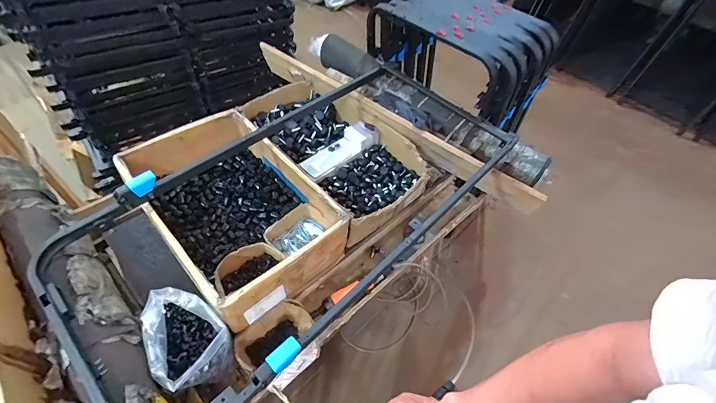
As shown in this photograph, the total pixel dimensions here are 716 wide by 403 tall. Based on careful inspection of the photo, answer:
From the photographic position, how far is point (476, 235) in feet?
5.625

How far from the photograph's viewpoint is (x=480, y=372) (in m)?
1.653

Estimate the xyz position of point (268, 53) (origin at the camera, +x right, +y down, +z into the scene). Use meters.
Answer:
(-0.330, -0.547, 1.271)

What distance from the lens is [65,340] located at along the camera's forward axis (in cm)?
55.9

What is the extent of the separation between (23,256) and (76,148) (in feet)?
4.470

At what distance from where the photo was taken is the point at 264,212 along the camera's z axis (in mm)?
959

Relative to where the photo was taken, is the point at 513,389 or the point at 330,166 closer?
the point at 513,389

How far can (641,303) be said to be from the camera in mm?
1595

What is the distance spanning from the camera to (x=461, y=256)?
1693mm

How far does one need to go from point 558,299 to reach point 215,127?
1.668m

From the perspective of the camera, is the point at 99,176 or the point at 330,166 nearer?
the point at 330,166

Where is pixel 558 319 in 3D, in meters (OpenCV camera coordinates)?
(0.967, 0.569, 1.662)

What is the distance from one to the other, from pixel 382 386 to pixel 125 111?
174.0cm

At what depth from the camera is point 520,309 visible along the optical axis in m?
1.689

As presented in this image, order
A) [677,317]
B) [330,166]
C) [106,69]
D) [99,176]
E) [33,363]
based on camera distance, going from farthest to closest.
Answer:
[99,176] > [106,69] > [330,166] > [33,363] > [677,317]

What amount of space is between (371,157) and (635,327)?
79.0 cm

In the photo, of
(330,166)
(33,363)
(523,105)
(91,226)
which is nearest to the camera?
(33,363)

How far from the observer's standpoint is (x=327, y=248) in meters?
0.808

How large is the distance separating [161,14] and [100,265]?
1073 millimetres

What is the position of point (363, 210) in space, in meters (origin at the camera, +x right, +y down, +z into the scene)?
(0.015, 0.025, 0.952)

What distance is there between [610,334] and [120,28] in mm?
1704

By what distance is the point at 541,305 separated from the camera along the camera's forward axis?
167.6cm

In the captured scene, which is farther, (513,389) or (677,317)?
(513,389)
